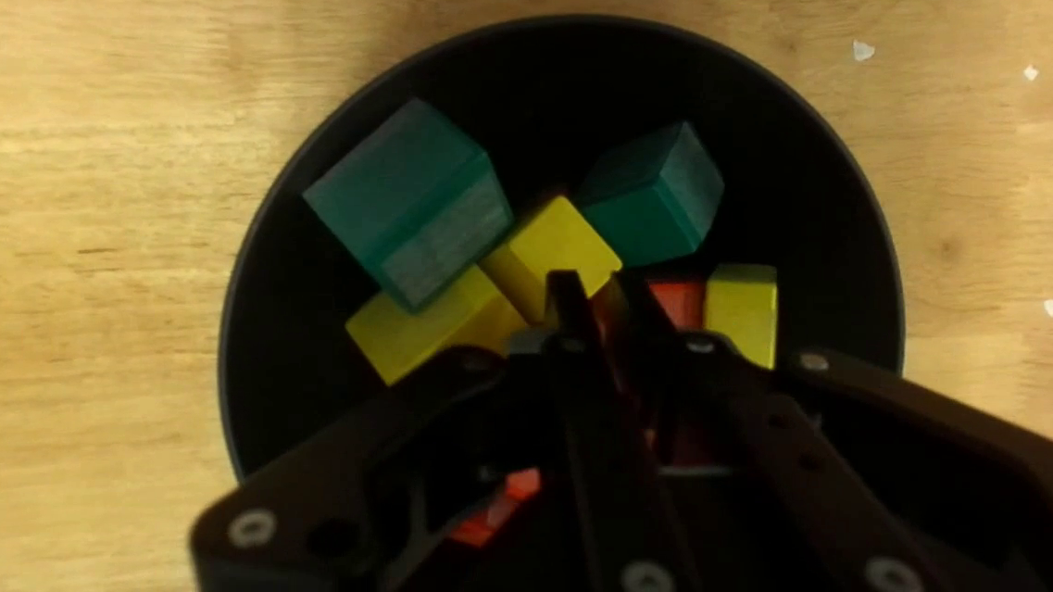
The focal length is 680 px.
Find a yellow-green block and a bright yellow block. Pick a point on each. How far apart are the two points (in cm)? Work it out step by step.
Yellow-green block: pixel (742, 287), depth ≈ 18.7 cm
Bright yellow block: pixel (552, 243), depth ≈ 18.9 cm
Offset in the image plane ≈ 5.3 cm
Depth offset = 18.9 − 18.7 = 0.2 cm
Total distance = √(offset in the image plane² + depth offset²) = √(5.3² + 0.2²) = 5.3 cm
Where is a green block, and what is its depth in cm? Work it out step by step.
Pixel: (408, 201)
Opposite edges: (355, 257), (480, 147)
Size in pixels = √((480 − 355)² + (257 − 147)²) = 167 px
Real size ≈ 4.0 cm
Distance from the camera = focal length × real size / size in pixels = 680 × 4.0 / 167 = 16.3 cm
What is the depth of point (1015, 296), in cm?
24.9
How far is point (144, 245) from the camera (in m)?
0.215
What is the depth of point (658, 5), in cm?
21.8
